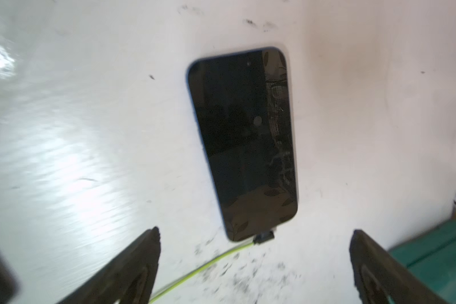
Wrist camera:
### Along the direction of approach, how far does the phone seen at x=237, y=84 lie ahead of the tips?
Approximately 2.8 inches.

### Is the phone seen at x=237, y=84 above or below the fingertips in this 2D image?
In the 2D image, the phone seen at x=237, y=84 is above the fingertips.

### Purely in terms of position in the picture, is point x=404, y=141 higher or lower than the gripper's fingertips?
Point x=404, y=141 is higher in the picture.

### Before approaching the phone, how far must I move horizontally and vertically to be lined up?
Move 0.5 inches left and 2.2 inches up.

